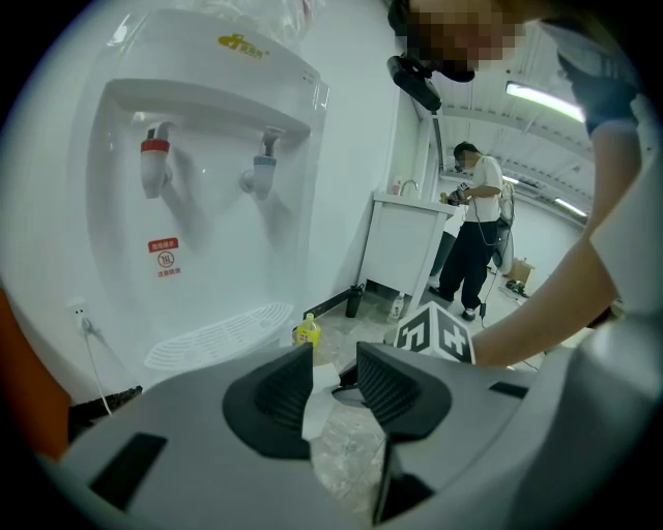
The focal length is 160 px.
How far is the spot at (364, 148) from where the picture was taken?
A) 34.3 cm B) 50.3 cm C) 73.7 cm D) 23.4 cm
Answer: C
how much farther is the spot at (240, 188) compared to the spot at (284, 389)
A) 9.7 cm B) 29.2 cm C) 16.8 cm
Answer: A
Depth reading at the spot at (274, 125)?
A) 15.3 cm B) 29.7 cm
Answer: A
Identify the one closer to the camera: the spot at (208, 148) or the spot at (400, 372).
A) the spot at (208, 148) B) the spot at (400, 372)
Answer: B
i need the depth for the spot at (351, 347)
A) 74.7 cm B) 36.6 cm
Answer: A
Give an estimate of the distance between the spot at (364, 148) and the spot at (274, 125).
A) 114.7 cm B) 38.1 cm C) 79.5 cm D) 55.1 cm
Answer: C
